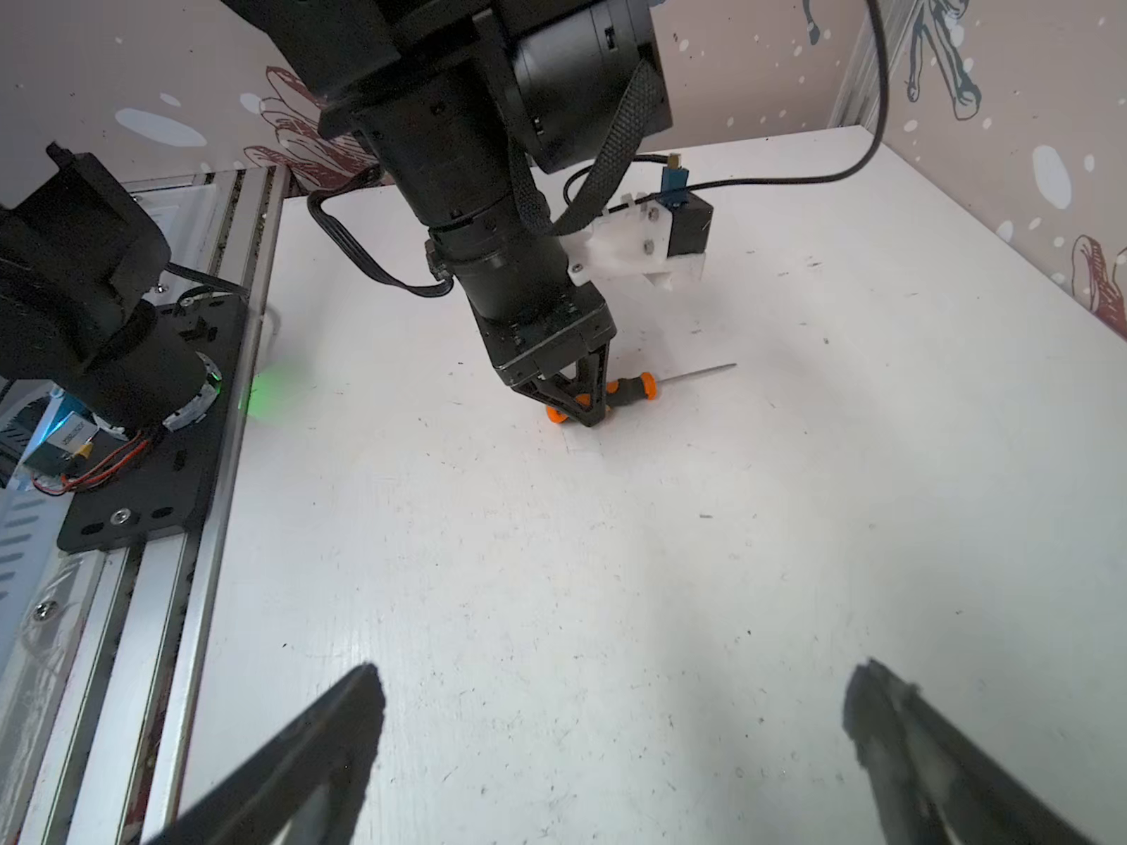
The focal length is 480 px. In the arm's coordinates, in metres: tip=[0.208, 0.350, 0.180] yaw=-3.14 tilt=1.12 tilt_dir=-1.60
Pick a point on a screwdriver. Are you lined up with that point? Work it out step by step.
Screwdriver: at (636, 384)
Going straight down, the gripper lands at: (589, 757)
Gap right in the image ≈ 0.026 m
Gap up in the image ≈ 0.210 m
Image right, in the arm's axes = (cos(yaw), sin(yaw)) = (cos(-3.14), sin(-3.14)) = (-1.000, -0.002)
Image up, in the arm's axes = (-sin(yaw), cos(yaw)) = (0.002, -1.000)
Move = gap right × image right + gap up × image up = 0.026 × (-1.000, -0.002) + 0.210 × (0.002, -1.000) = (-0.026, -0.210) m
Target = tip + move = (0.208, 0.350) + (-0.026, -0.210) = (0.182, 0.140) m
Length of the move = √((-0.026)² + (-0.210)²) = 0.212 m
Lined up (within 0.02 m)? 0.212 ≥ 0.02, so no
